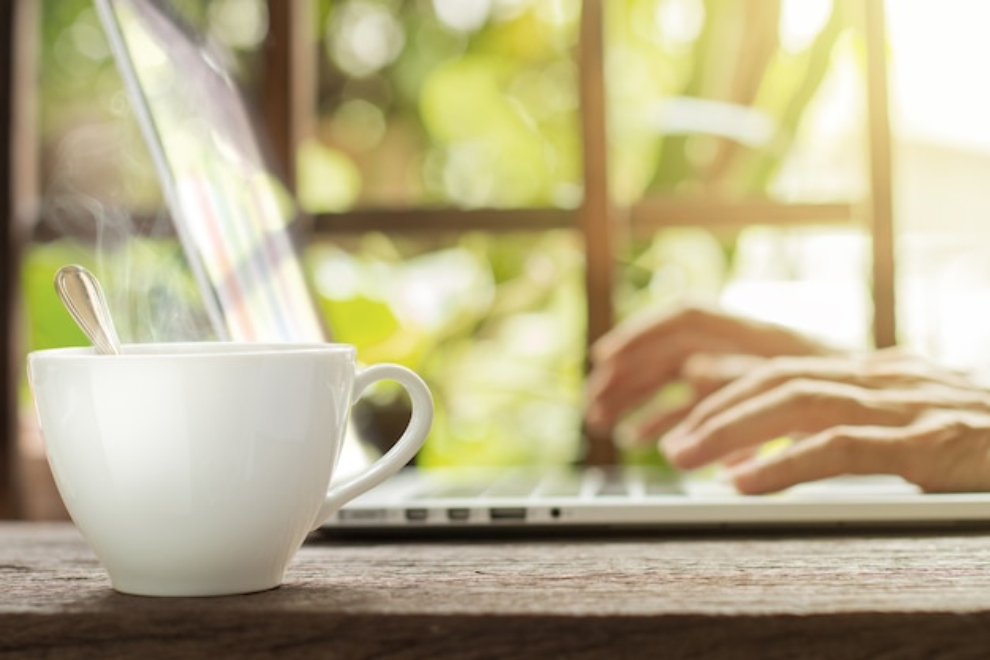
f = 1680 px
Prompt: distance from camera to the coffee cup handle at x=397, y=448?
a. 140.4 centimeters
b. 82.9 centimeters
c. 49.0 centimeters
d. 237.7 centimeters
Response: c. 49.0 centimeters

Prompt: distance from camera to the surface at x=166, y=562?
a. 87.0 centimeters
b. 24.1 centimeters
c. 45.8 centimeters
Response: c. 45.8 centimeters

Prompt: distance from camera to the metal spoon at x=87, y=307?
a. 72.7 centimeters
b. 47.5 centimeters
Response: b. 47.5 centimeters

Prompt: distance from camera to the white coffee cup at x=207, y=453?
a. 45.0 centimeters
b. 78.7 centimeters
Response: a. 45.0 centimeters

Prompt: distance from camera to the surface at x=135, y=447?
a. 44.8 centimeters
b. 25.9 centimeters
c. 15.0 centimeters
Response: a. 44.8 centimeters

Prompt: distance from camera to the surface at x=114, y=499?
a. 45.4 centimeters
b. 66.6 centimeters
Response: a. 45.4 centimeters

